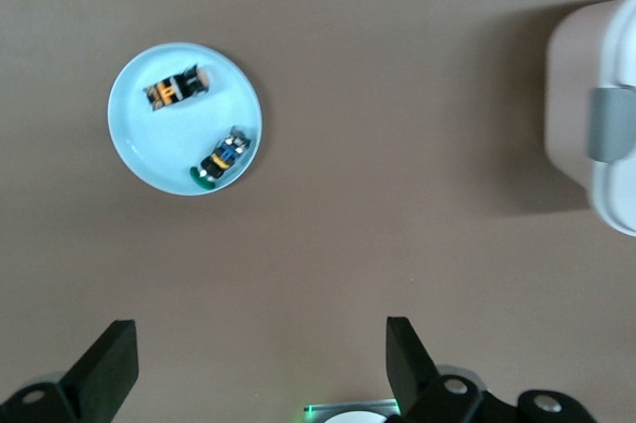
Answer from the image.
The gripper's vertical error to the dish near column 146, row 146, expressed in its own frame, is 56 millimetres up.
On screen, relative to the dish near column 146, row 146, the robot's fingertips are lower.
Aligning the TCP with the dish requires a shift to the left.
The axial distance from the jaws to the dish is 375 millimetres.
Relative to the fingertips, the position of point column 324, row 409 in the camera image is lower.
